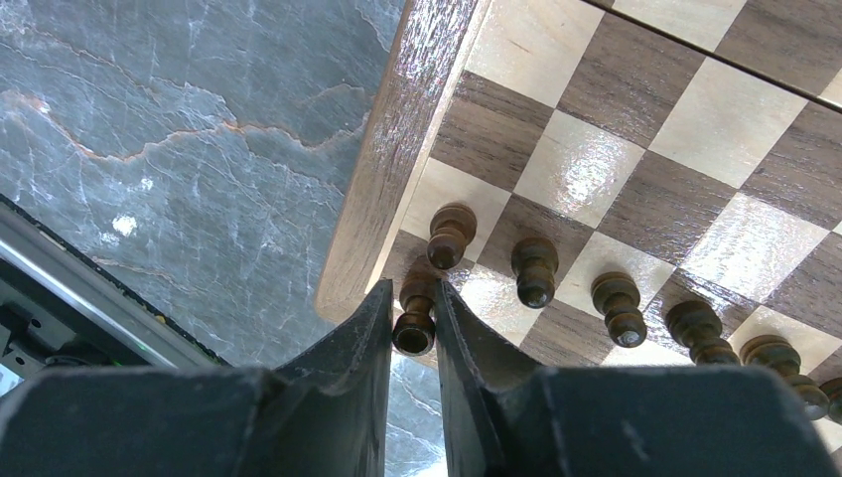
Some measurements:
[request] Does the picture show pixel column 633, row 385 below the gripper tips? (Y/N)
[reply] Y
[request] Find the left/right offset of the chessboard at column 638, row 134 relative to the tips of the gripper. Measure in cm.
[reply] 6.9 right
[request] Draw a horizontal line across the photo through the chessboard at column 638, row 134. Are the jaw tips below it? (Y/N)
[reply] Y
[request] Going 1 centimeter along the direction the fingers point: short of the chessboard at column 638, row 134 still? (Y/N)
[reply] Y
